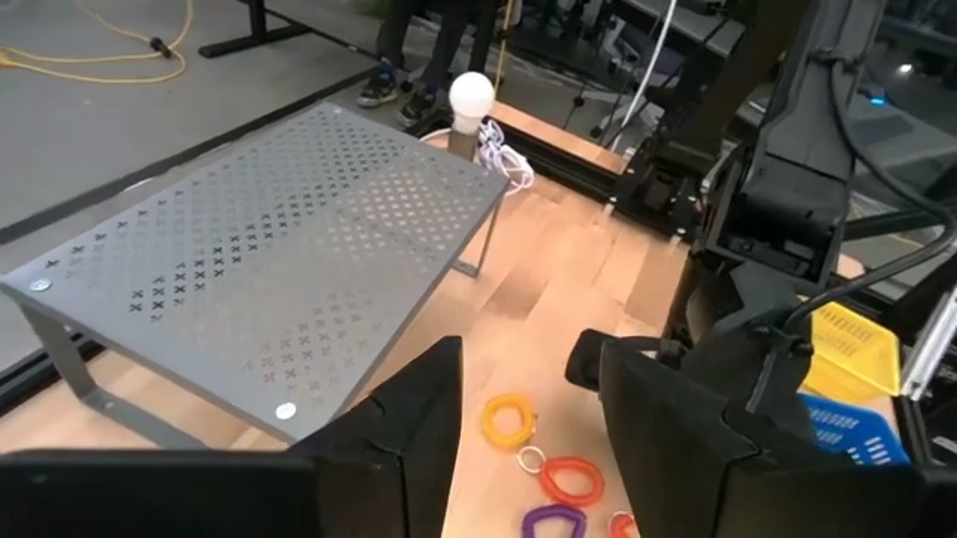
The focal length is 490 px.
move to the purple coil at (557, 510) in tool frame	Right 2.1 in, down 10.5 in, forward 8.7 in
